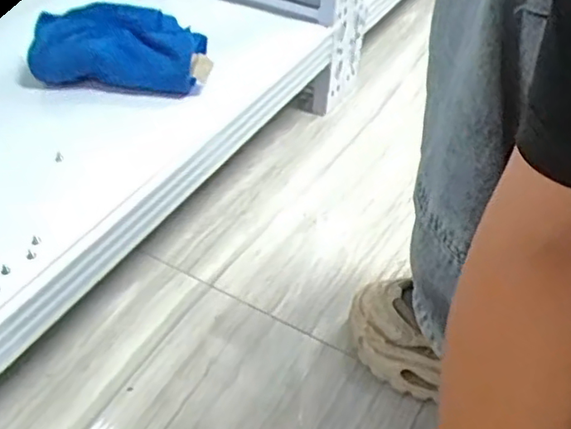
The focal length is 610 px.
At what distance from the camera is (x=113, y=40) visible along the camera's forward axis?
66.8 cm

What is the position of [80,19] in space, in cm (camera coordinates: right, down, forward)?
(-23.2, -22.1, 69.1)

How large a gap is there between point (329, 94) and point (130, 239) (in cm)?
43.4

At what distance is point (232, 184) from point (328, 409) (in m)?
0.34

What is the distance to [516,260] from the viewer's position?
0.961ft

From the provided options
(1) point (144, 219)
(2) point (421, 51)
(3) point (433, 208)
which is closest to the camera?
(3) point (433, 208)

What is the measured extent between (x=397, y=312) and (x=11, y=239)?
57.4cm

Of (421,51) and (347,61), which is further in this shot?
(421,51)

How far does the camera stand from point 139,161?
2.560 ft

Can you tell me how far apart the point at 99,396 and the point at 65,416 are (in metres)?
0.03

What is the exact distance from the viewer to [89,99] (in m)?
0.70

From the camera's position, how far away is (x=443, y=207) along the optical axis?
1.380 feet

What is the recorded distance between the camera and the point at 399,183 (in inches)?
31.75

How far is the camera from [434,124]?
427 mm

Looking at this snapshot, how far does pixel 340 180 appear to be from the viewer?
816 mm

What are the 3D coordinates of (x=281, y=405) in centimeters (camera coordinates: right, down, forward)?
(-0.4, 17.9, 57.0)

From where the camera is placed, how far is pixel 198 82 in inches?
27.73

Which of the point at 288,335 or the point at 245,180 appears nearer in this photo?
the point at 288,335

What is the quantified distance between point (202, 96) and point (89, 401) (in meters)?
0.36

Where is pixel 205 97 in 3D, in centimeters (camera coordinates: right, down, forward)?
(-9.4, -13.7, 71.8)

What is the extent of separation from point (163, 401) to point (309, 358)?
148mm

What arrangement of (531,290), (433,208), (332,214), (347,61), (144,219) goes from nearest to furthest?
(531,290)
(433,208)
(144,219)
(332,214)
(347,61)

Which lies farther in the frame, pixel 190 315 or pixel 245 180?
pixel 245 180
